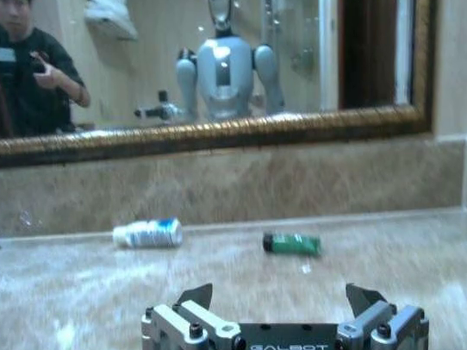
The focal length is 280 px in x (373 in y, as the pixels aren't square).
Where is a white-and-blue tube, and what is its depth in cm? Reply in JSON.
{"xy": [147, 234], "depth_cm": 55.3}
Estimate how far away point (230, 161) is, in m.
0.632
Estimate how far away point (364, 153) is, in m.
0.623
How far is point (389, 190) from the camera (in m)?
0.635
